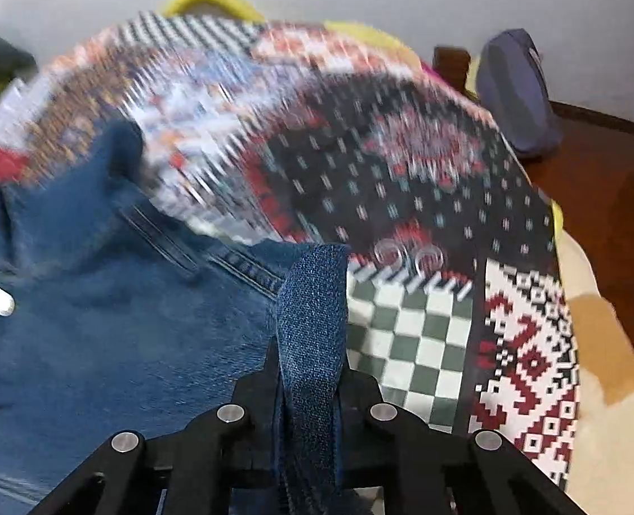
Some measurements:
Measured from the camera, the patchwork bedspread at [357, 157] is 253 mm away.
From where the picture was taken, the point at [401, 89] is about 315 mm away.
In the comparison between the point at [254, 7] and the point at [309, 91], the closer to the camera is the point at [309, 91].
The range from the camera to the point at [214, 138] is 248 mm.
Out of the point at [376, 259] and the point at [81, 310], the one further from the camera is the point at [376, 259].
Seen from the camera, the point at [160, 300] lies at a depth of 166 mm.
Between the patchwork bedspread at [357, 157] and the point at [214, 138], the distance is 111 mm.
